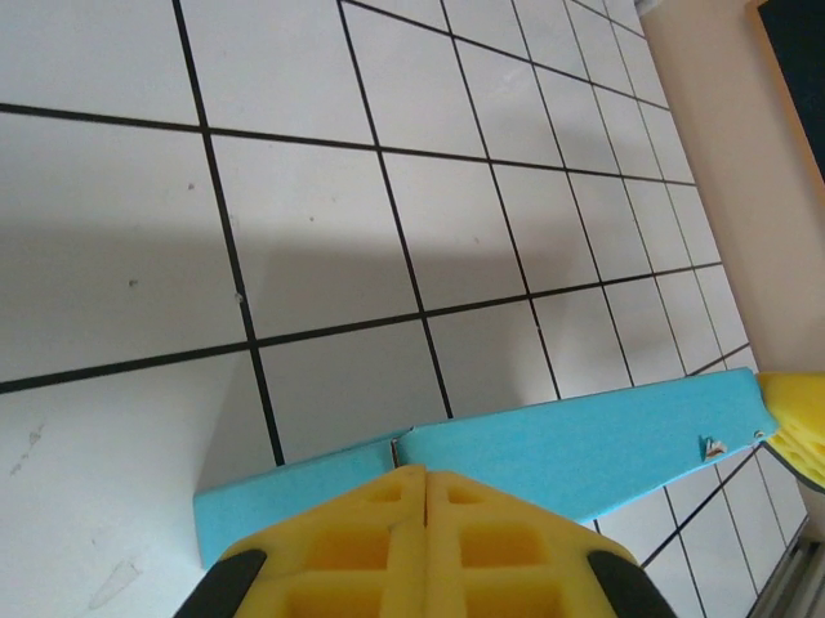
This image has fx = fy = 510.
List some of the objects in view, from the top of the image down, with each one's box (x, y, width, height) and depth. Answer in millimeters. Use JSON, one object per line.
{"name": "light blue box", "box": [195, 370, 584, 196], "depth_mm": 141}
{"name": "yellow plastic object", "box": [758, 372, 67, 116], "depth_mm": 212}

